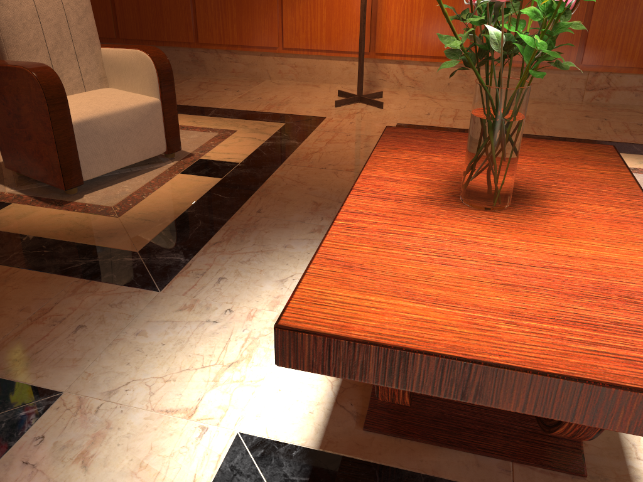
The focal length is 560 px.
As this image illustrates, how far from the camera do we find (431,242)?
1157 mm

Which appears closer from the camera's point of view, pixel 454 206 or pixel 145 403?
pixel 454 206

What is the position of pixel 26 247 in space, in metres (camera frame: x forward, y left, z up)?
(2.20, 1.17, -0.11)

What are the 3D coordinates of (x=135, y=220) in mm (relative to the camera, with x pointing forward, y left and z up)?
(2428, 810, -8)

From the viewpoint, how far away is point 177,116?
305 centimetres

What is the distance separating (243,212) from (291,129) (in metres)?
1.28

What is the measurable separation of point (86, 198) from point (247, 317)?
1.28 m

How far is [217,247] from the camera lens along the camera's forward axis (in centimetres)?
222

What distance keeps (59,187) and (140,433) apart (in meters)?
1.62

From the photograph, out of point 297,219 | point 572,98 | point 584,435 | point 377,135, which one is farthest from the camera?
point 572,98

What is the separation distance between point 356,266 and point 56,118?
195 centimetres

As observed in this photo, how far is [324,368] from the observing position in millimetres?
908

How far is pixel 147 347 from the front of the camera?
167 cm

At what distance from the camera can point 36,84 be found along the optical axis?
2.40 metres

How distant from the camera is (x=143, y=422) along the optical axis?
4.61 ft

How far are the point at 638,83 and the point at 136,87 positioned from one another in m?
3.66

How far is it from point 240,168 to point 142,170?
521 millimetres

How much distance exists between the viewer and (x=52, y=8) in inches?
109

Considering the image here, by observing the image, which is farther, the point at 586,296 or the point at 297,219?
the point at 297,219

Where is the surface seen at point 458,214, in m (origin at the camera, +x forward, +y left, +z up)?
(1.28, -0.31, 0.01)

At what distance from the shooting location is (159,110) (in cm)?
294

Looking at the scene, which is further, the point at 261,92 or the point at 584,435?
the point at 261,92

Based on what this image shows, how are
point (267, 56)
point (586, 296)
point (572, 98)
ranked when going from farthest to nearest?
1. point (267, 56)
2. point (572, 98)
3. point (586, 296)
